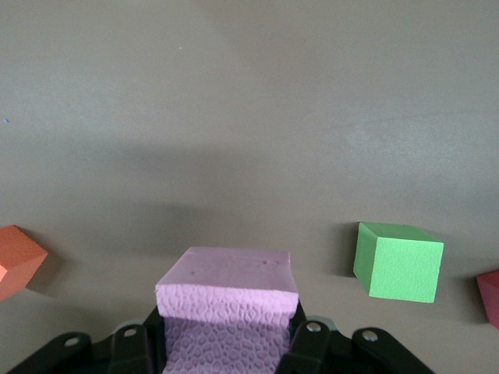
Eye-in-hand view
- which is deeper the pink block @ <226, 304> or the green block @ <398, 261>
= green block
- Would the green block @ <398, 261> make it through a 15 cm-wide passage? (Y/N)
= Y.
